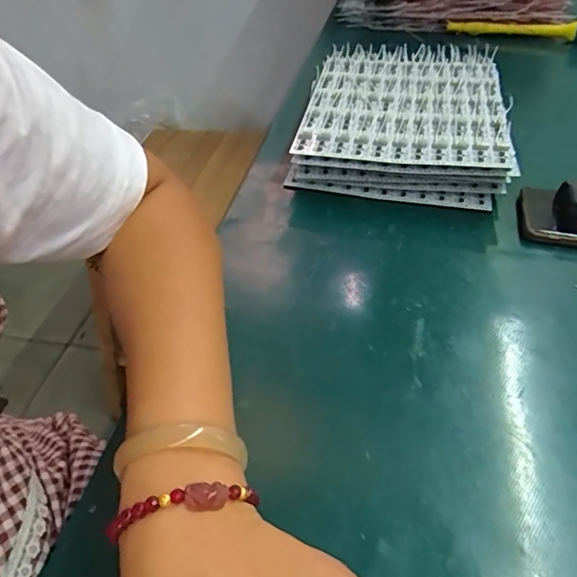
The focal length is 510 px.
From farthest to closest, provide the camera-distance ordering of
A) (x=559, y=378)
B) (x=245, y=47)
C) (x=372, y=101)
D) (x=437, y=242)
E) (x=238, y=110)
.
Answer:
(x=238, y=110) > (x=245, y=47) > (x=372, y=101) > (x=437, y=242) > (x=559, y=378)

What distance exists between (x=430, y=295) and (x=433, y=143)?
6.39 inches

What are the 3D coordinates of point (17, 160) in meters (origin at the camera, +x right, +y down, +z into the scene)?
(-0.133, -0.063, 0.252)

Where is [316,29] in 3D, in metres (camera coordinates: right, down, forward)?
(0.067, -0.611, 1.211)

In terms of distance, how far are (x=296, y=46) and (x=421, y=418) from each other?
3.990ft

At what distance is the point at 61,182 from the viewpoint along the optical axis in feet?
0.89

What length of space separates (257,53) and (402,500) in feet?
4.61

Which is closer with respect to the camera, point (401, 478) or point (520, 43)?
point (401, 478)

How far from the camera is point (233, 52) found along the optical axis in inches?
59.46

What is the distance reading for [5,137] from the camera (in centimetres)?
24.4

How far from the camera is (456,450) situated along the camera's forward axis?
0.993 feet

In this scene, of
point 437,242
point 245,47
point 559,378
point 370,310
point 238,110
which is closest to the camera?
point 559,378

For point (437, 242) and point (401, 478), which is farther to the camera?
point (437, 242)

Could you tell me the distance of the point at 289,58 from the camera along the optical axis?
135.7 centimetres

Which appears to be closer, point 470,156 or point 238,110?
point 470,156

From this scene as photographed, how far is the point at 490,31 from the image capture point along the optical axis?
30.33 inches

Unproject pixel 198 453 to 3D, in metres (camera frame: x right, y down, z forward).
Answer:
(-0.039, 0.072, 0.225)

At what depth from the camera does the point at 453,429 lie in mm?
312

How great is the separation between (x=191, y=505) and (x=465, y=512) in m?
0.16

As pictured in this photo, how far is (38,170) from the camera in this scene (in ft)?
0.85

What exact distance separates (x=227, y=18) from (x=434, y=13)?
0.84 m

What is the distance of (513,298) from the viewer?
0.40 metres

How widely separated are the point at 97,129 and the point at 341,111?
0.29 m
